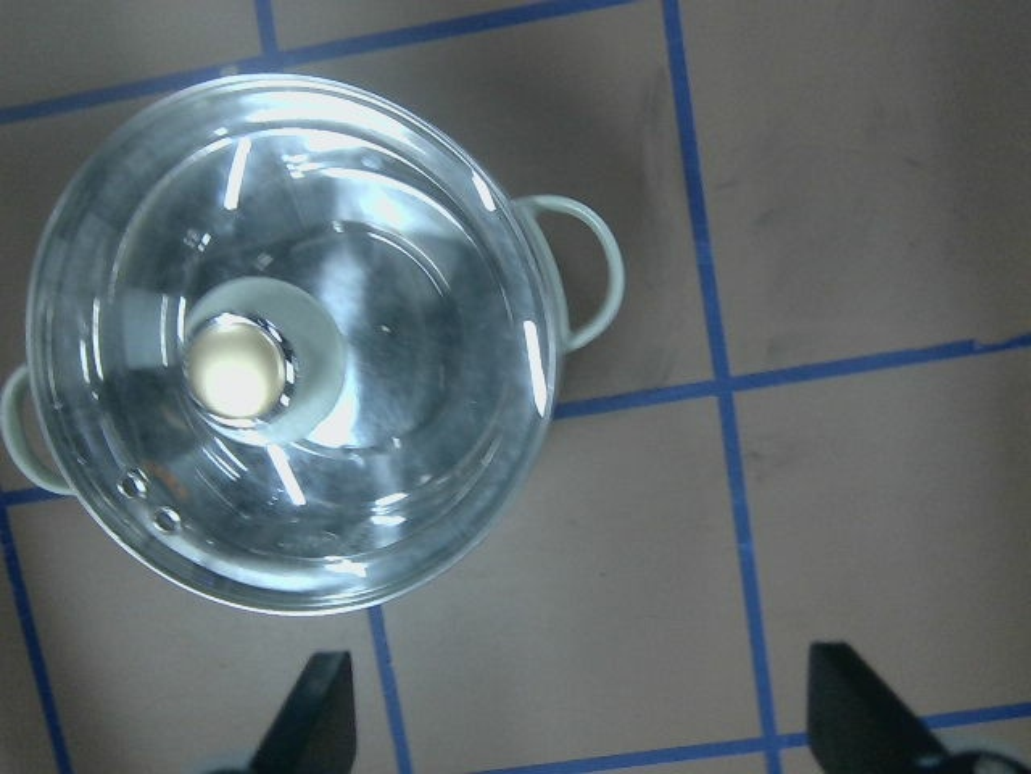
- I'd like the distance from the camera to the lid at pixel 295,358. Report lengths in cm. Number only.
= 28.7
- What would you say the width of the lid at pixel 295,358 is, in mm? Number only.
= 242
